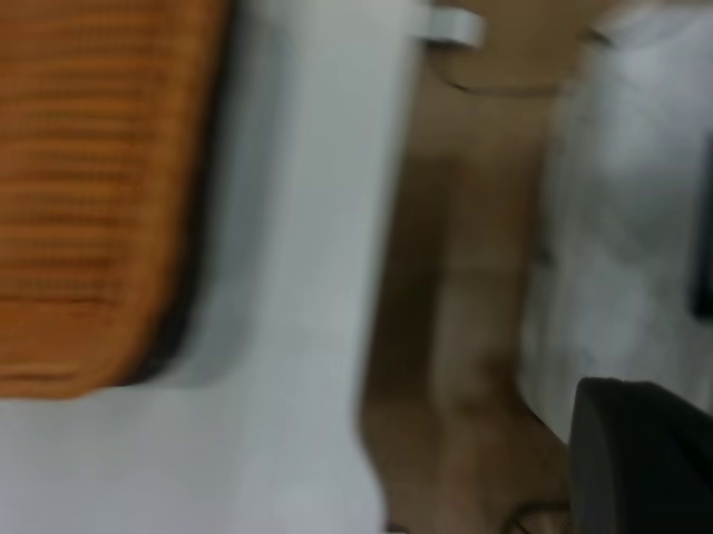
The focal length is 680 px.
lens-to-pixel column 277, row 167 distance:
43 centimetres.
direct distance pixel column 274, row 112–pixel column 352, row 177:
7 centimetres.
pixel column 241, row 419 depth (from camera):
40 centimetres.
